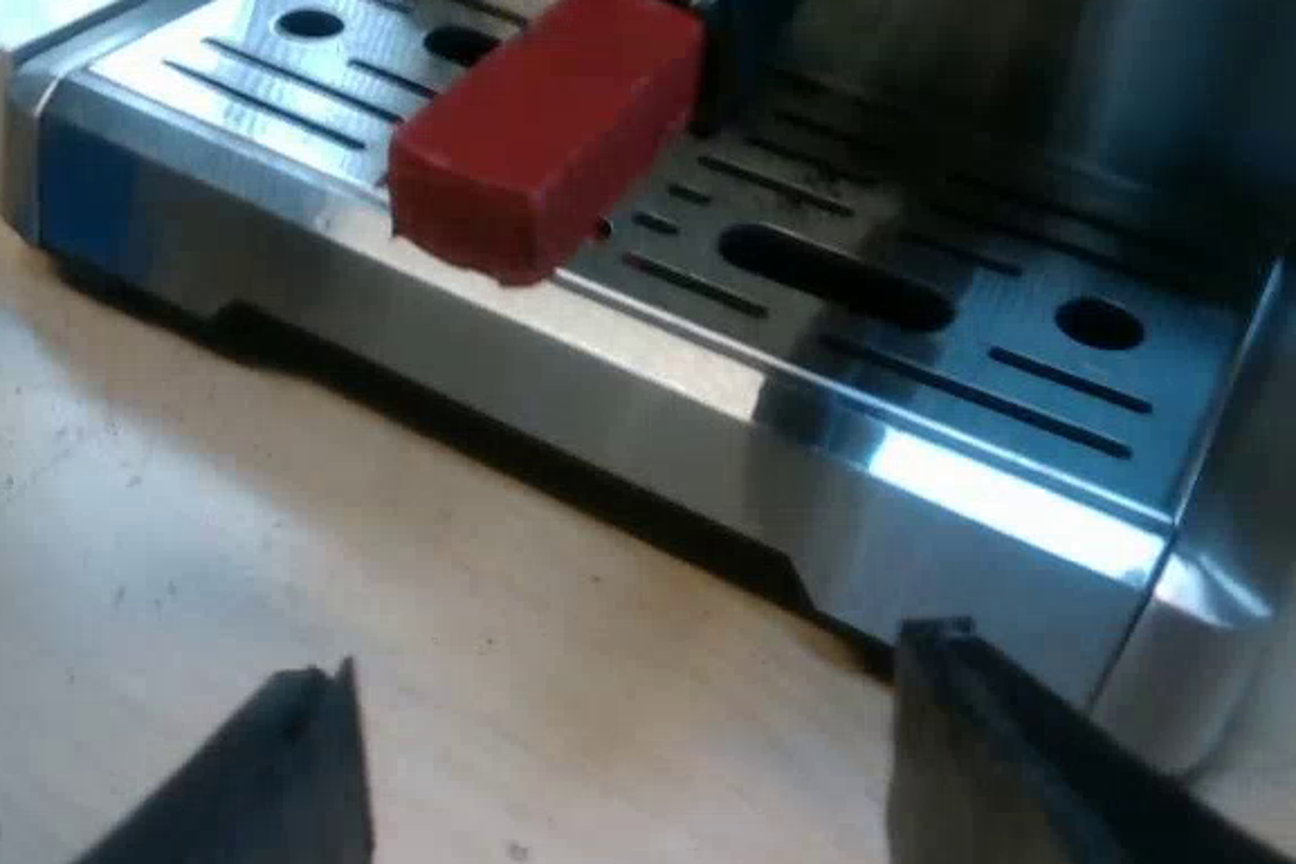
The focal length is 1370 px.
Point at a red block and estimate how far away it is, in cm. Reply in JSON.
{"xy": [510, 169], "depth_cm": 16.9}
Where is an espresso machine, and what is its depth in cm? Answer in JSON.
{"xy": [933, 322], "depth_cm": 30.4}
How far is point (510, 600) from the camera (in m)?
0.31
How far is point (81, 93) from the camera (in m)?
0.35
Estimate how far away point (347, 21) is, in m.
0.38
